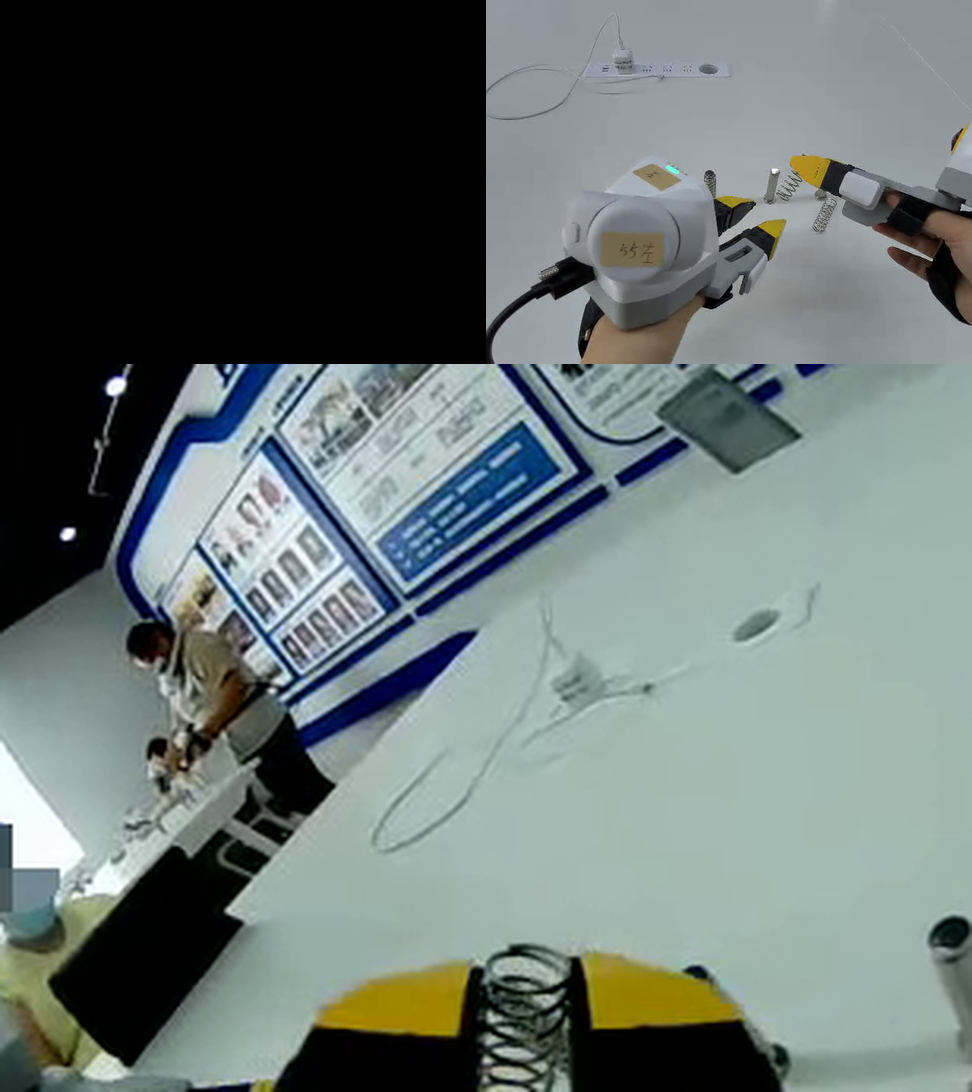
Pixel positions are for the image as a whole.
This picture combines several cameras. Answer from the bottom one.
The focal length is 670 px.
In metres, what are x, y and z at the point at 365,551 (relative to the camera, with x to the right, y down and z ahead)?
(-0.585, -0.829, 3.042)

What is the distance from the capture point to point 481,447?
2.407 m

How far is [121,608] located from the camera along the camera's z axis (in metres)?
4.416

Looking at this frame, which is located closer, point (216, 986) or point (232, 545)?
point (216, 986)

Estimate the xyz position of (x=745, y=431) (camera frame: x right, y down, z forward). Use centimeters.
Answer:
(55.5, -62.6, 123.7)

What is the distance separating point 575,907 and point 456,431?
241.8cm

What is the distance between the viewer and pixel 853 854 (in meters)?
0.236

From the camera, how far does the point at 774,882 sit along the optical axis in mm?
257

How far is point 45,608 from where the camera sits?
13.185ft

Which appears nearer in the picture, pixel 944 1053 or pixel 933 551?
pixel 944 1053

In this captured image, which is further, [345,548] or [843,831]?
[345,548]

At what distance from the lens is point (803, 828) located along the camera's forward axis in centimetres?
27.1

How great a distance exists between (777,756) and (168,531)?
4196mm

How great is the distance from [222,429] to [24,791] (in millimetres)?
2722

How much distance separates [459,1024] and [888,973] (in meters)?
0.173

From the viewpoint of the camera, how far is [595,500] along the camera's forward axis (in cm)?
233.9

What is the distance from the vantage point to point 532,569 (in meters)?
2.685

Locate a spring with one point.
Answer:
[519, 1046]
